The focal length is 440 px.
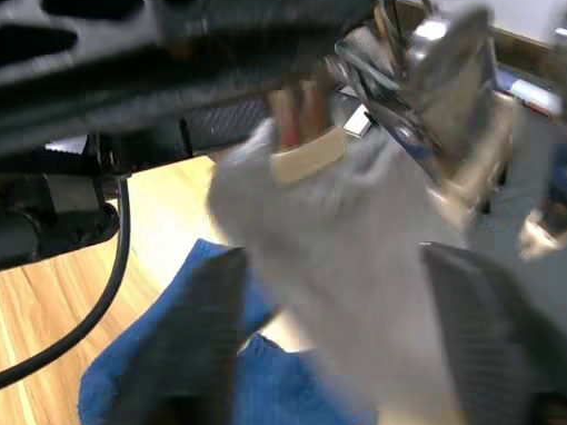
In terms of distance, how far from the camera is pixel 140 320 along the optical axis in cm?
33.1

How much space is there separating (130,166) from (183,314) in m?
0.086

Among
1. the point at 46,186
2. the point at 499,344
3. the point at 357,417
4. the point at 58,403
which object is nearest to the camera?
the point at 499,344

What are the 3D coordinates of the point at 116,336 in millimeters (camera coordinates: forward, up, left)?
(343, -97, 131)

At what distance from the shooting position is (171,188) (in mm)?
402

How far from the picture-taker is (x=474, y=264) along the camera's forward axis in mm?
82

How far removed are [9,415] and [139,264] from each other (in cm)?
15.2

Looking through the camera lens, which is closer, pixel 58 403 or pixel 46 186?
pixel 46 186

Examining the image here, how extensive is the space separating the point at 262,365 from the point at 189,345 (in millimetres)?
215

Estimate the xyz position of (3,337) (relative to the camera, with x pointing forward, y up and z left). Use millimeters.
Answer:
(397, -113, 253)

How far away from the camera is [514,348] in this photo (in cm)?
6.3

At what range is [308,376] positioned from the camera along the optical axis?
0.827 ft

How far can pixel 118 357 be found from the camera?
31.3 cm

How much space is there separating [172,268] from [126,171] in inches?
8.55

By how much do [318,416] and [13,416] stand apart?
258 mm

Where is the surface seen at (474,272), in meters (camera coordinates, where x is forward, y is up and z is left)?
(0.079, -0.011, -0.035)

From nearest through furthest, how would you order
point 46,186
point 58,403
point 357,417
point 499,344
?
point 499,344 < point 46,186 < point 357,417 < point 58,403

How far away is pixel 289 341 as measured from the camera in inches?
10.66

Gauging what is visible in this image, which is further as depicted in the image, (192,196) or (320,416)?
(192,196)

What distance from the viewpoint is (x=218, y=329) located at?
0.233 feet

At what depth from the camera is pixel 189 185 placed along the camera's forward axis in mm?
393

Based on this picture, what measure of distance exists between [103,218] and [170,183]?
26.6 cm
